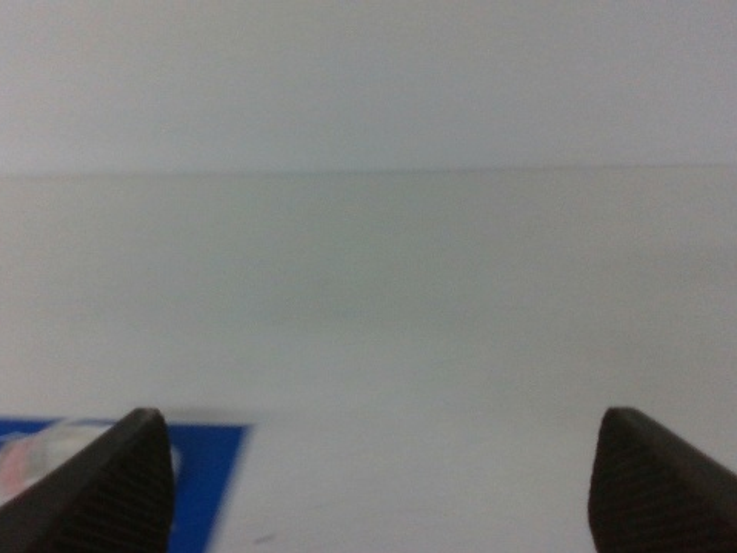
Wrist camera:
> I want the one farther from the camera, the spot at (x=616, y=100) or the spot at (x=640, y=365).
The spot at (x=616, y=100).
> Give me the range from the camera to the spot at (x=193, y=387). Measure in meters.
About 0.486 m.
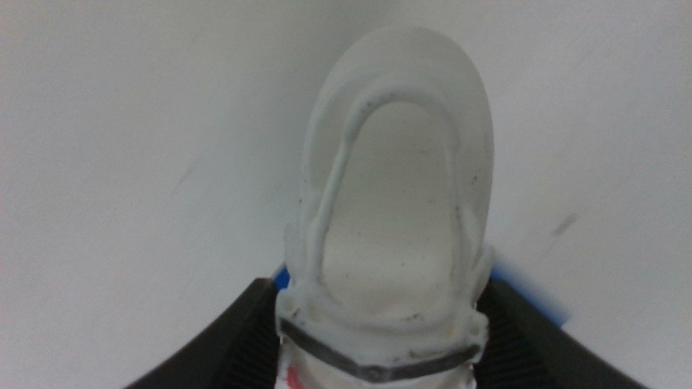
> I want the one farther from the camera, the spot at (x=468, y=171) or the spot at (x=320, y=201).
The spot at (x=468, y=171).
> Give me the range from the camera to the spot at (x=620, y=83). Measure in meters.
About 0.188 m.
